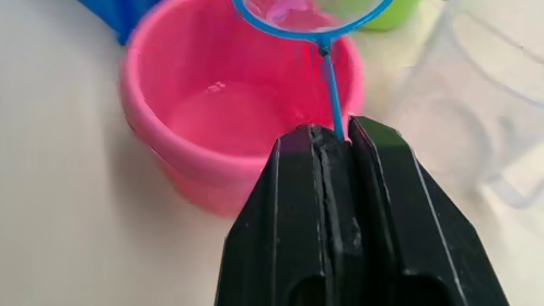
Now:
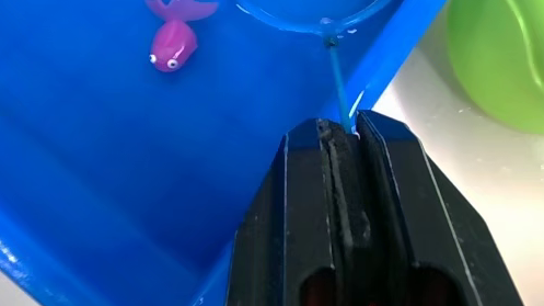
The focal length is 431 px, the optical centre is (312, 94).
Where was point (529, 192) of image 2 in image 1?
[382, 41]
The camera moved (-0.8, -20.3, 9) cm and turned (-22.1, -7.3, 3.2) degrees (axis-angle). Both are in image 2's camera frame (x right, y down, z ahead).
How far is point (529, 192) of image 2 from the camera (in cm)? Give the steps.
Match in image 1: (382, 41)
Lens distortion: small
Corrected for the turn = (382, 41) rotated by (22.1, 7.3, -3.2) degrees = (446, -158)
Disparity in y = -158 − 192 = -350 px
Pixels from centre = -158 − 94 = -252 px
Depth = (focal length × move down − pixels from centre × move ahead) ÷ disparity = (431 × (-20.3) − (-252) × 9) ÷ (-350) = (-8749.3 − (-2268)) ÷ (-350) = -6481.3 ÷ (-350) = 18.5 cm
